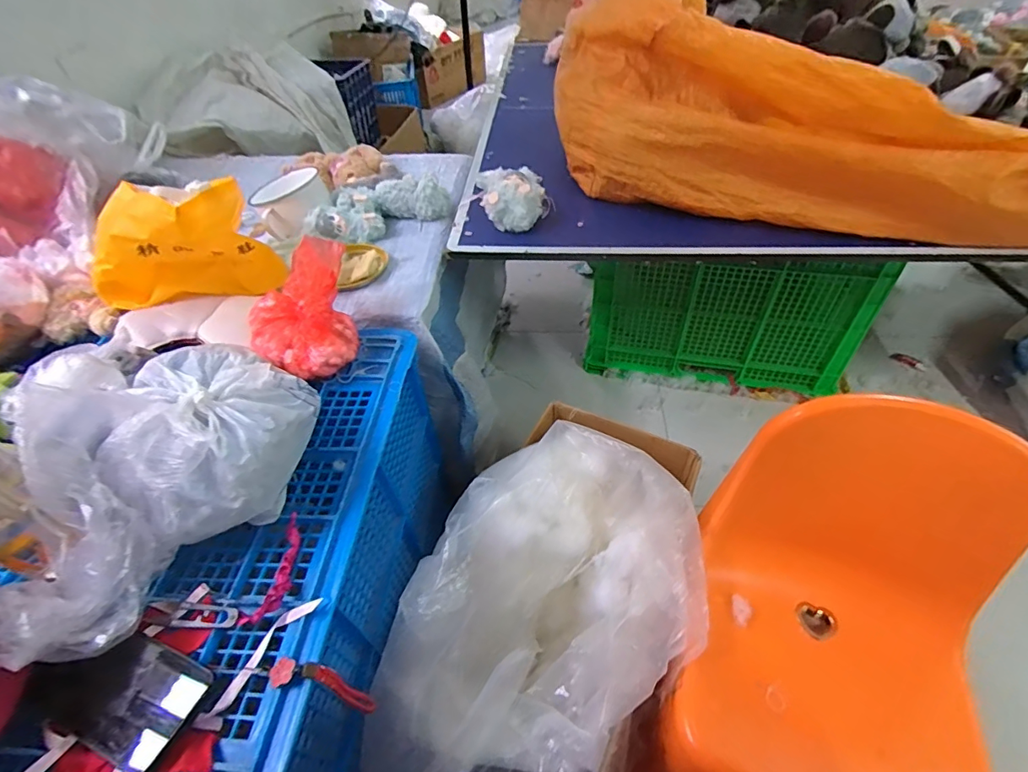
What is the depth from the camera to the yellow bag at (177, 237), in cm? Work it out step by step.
Edge pixels: (91, 275), (286, 266)
Real span across the view ~ 30.3 cm
Apparent span = sqrt((286 - 91)**2 + (275 - 266)**2) = 195 px
Focal length ~ 480 px
Depth = focal length * real span / apparent span = 480 * 30.3 / 195 = 74.6 cm
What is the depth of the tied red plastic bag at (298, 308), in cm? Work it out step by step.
Edge pixels: (305, 236), (305, 380)
Real span across the view ~ 20.7 cm
Apparent span = 380 - 236 = 144 px
Depth = focal length * real span / apparent span = 480 * 20.7 / 144 = 69.0 cm
